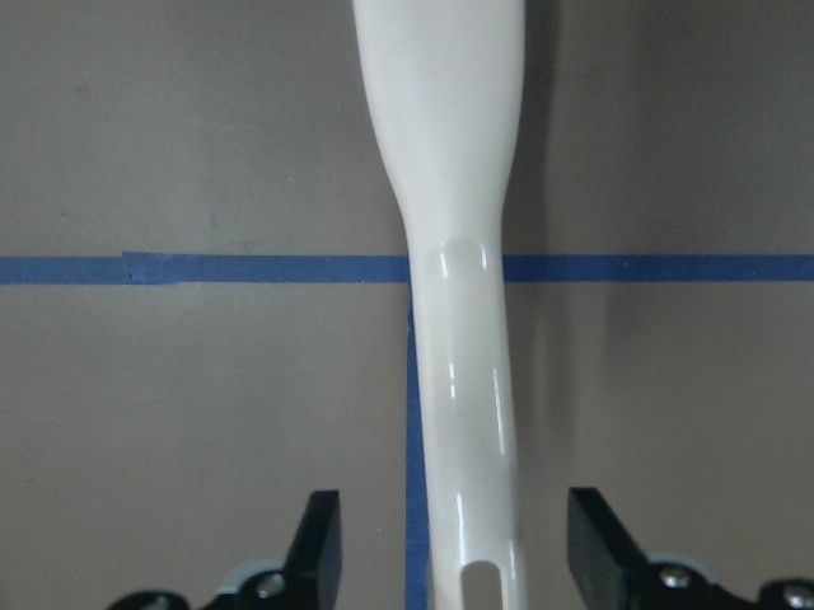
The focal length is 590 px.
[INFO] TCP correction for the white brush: Left: 5 mm; up: 115 mm
